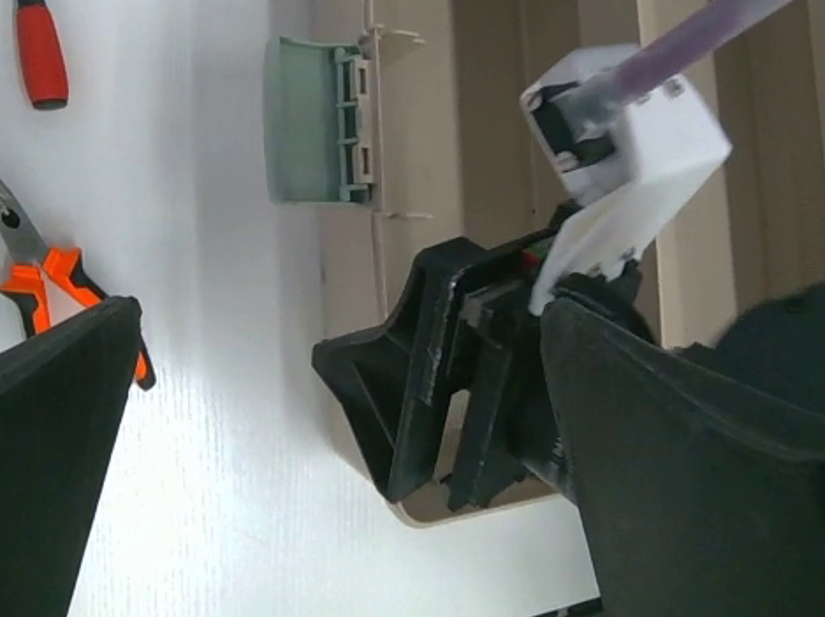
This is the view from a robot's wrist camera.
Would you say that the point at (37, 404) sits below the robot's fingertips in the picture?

yes

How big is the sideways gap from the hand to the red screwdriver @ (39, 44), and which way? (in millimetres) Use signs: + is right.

-169

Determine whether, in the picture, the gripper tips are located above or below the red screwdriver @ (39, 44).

below

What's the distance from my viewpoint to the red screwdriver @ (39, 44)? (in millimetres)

373

